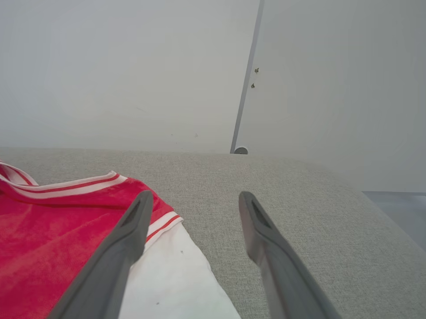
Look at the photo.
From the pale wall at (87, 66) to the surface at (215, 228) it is 17.0 in.
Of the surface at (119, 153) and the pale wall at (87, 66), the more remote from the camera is the pale wall at (87, 66).
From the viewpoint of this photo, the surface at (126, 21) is 16.2 in away.
